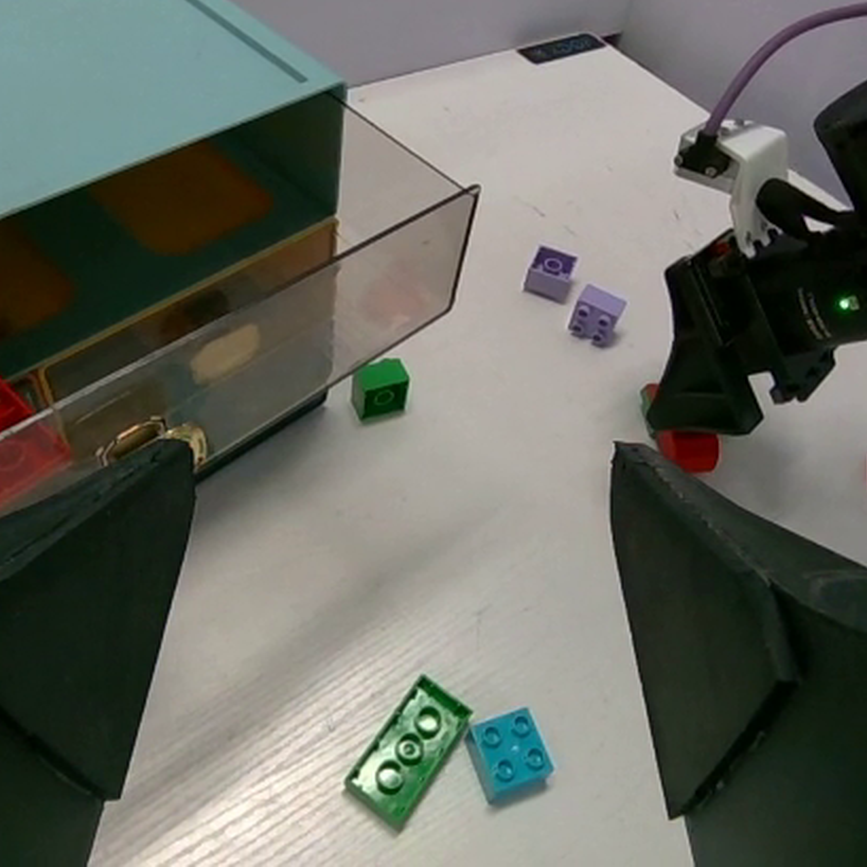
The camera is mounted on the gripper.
**Measured only along the gripper's pointing direction, how far away from the fingertips is the green brick @ (403, 759)?**
2.3 centimetres

